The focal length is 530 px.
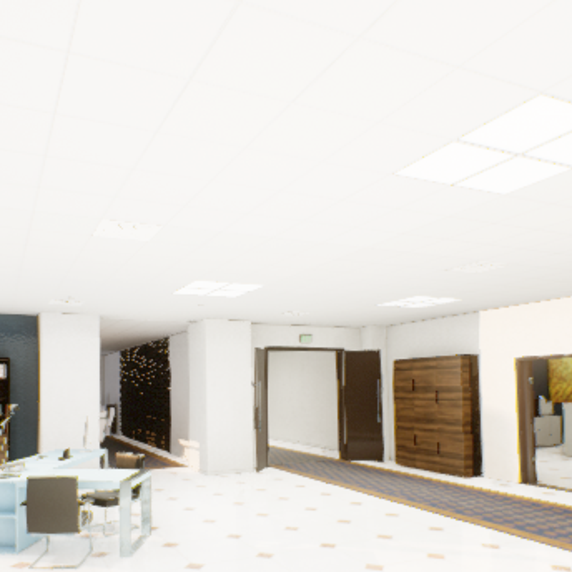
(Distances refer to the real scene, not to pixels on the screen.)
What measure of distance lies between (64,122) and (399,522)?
5815 mm

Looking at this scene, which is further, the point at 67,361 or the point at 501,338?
the point at 501,338

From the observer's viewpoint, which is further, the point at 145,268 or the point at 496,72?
the point at 145,268

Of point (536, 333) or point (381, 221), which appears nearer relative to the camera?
point (381, 221)

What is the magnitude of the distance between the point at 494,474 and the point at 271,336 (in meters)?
4.93

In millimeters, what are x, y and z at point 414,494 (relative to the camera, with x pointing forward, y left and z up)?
(8015, -1941, -3215)

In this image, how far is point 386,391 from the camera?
12115 millimetres

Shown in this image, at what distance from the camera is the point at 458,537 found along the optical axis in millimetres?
5774

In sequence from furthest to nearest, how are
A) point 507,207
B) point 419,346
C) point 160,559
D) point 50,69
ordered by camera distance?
point 419,346
point 160,559
point 507,207
point 50,69

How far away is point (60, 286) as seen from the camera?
6.60 metres

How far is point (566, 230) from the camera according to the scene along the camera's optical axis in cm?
503

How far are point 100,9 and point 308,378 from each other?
13615 mm

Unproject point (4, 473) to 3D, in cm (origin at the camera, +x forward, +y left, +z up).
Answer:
(544, 318, -211)

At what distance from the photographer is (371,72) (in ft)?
7.99

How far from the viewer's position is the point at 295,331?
11.7 m

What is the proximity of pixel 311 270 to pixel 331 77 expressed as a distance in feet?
12.6

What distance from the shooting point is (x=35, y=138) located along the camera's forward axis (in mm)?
2779

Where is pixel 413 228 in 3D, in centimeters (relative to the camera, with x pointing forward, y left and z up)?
(476, -104, 44)

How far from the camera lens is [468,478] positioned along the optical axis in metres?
9.57

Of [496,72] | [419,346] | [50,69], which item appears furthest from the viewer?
[419,346]

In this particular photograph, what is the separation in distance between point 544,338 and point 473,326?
1.42 meters

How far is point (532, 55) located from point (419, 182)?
1320mm

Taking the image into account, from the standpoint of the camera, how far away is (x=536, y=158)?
3448 millimetres
